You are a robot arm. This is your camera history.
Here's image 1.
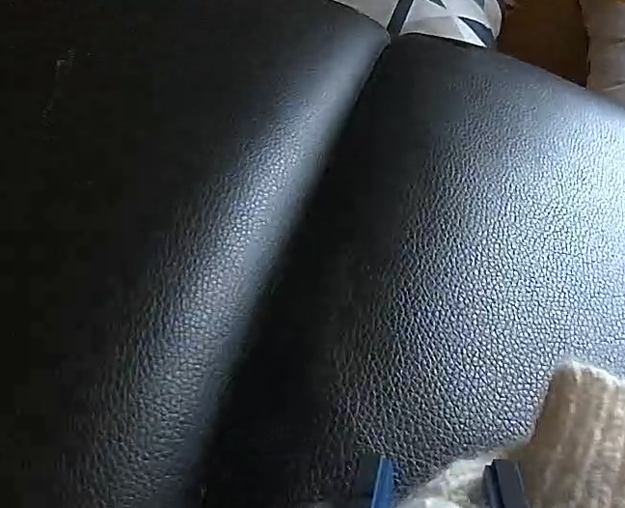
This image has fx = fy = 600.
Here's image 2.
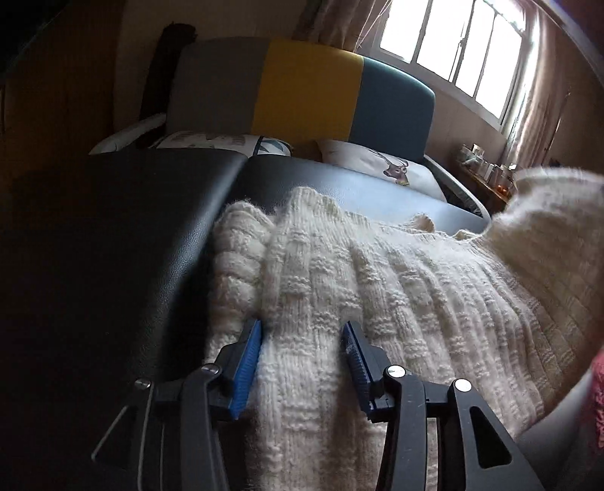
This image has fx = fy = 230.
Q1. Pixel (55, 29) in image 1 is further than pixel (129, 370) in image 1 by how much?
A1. How much farther pixel (55, 29) in image 1 is than pixel (129, 370) in image 1 from the camera: 10.3 centimetres.

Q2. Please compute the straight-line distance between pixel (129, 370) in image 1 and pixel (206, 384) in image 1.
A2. A string stretched from pixel (129, 370) in image 1 to pixel (206, 384) in image 1 would measure 2.1 centimetres.

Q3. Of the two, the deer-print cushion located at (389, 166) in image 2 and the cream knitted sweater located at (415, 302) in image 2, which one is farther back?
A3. Of the deer-print cushion located at (389, 166) in image 2 and the cream knitted sweater located at (415, 302) in image 2, the one farther from the camera is the deer-print cushion.

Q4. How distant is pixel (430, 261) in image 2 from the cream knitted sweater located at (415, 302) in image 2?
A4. The estimated distance from pixel (430, 261) in image 2 to the cream knitted sweater located at (415, 302) in image 2 is 4.8 centimetres.

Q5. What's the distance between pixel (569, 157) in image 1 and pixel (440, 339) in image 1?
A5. distance from pixel (569, 157) in image 1 to pixel (440, 339) in image 1 is roughly 12.4 centimetres

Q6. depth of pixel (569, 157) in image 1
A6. Relative to the camera, pixel (569, 157) in image 1 sits at a depth of 24.1 centimetres.

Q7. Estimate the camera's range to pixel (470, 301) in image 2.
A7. The range from the camera to pixel (470, 301) in image 2 is 13.8 centimetres.

